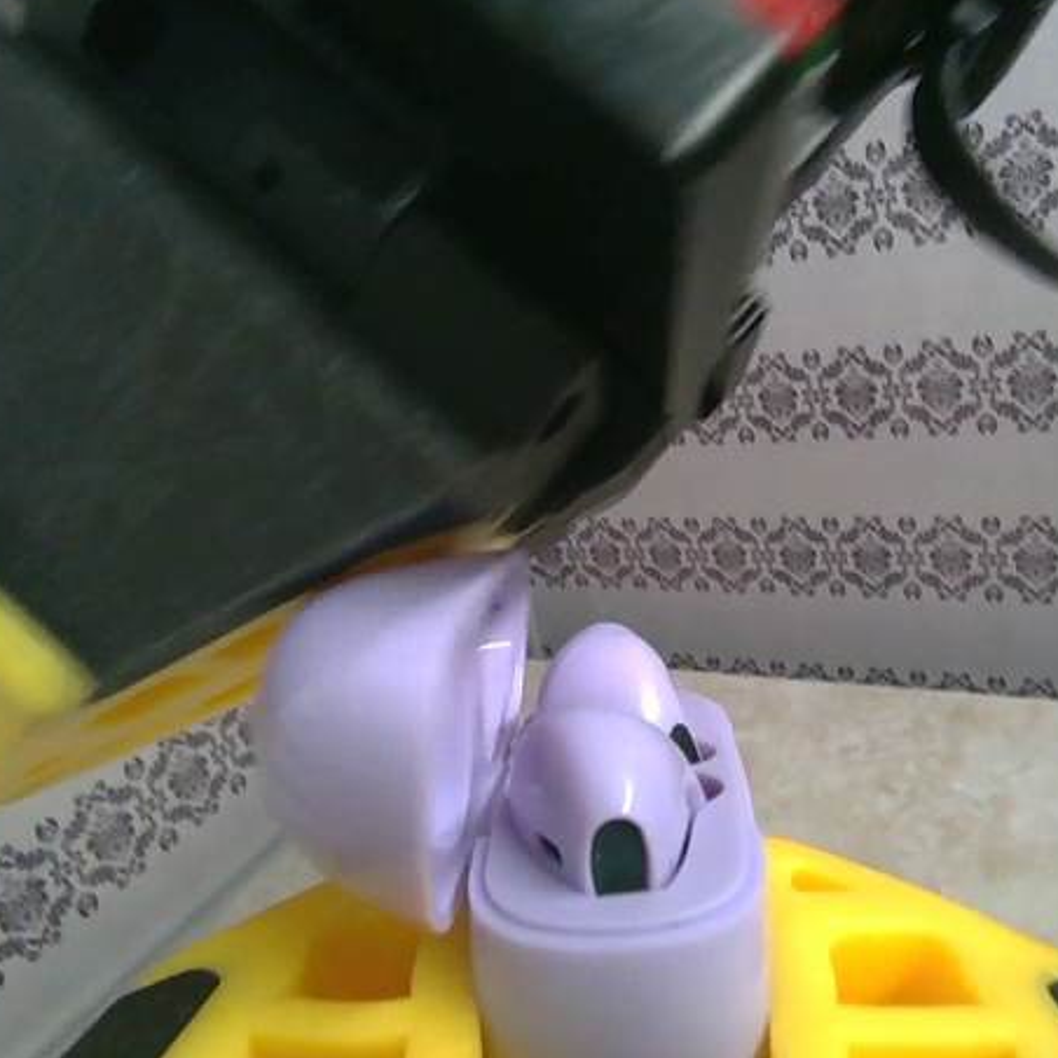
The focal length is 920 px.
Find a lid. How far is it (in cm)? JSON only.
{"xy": [389, 701], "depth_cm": 6.0}
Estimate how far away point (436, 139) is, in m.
0.072
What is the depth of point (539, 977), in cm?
5.5
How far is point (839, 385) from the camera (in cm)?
67.1
